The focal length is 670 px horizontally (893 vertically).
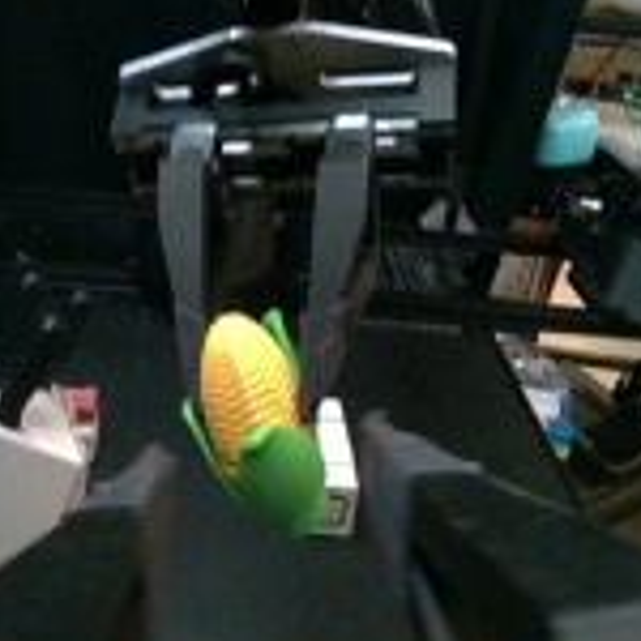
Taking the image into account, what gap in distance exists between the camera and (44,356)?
327 mm

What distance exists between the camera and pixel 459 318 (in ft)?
2.424

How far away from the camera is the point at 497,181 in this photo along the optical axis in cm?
88.1

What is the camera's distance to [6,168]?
0.788 meters

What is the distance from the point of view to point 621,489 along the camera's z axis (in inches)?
35.78

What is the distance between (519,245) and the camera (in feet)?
2.842

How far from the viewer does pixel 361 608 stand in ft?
1.479
